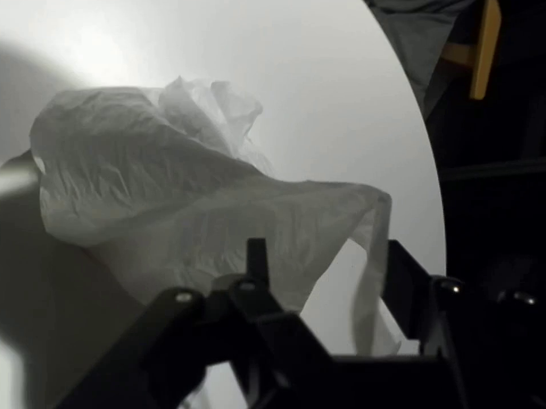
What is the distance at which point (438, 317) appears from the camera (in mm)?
107

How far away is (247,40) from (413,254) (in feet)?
1.492

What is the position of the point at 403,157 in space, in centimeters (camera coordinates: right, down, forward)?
(22.0, -8.0, 72.2)

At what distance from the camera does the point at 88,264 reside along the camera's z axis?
0.402 meters

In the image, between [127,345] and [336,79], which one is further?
[336,79]

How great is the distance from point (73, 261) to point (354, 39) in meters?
0.512

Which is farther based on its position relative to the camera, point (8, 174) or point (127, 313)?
point (127, 313)

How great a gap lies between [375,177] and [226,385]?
1.258 ft

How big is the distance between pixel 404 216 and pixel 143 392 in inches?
26.97

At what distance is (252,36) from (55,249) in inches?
13.63

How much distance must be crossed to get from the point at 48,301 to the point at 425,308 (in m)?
0.364

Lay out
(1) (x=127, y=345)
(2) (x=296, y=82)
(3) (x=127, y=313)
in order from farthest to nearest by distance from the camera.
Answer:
(2) (x=296, y=82), (3) (x=127, y=313), (1) (x=127, y=345)

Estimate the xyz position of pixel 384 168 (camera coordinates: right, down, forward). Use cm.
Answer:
(18.1, -5.8, 69.1)

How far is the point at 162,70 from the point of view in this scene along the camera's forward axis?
455 mm

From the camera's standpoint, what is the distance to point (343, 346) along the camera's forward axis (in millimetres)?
622

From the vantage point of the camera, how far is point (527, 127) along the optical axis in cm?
128.7

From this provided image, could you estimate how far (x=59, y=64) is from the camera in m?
0.389

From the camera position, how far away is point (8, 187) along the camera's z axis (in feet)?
1.186

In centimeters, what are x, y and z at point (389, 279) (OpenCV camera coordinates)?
(4.4, 2.9, 16.1)

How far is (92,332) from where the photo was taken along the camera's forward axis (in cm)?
40.4

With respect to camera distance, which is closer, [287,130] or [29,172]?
[29,172]

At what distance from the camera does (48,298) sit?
38.0 cm

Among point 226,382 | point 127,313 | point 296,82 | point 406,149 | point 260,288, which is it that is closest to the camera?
point 260,288
